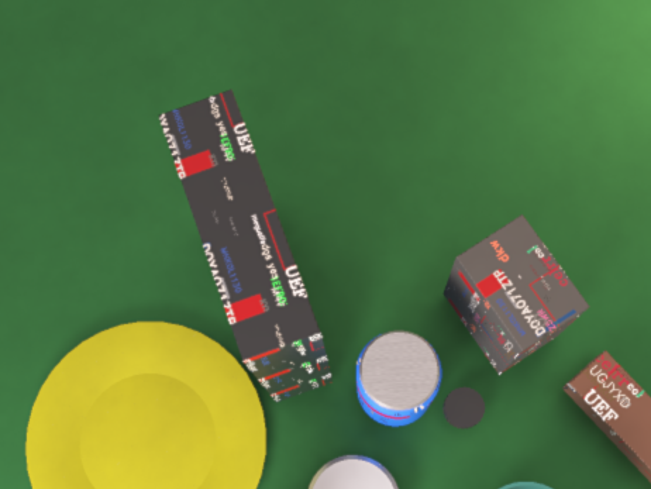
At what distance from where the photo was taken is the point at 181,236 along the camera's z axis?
1.073 m

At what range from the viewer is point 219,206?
77.1cm

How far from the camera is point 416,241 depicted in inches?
41.85

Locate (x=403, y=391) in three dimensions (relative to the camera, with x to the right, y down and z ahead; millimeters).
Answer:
(64, 121, 888)

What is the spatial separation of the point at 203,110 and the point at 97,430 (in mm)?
386

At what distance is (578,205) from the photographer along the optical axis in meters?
1.066

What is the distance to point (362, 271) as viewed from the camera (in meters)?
1.058

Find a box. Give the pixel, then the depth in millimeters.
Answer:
(512, 293), 888 millimeters

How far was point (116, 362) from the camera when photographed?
3.394ft

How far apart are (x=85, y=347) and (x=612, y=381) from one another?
496 millimetres

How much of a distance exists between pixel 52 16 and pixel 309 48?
0.276m

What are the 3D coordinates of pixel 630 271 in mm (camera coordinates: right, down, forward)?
(294, 26, 1048)

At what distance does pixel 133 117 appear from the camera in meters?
1.105

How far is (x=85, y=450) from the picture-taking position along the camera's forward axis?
3.349 feet

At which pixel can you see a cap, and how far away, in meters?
[464,407], 1.003 meters
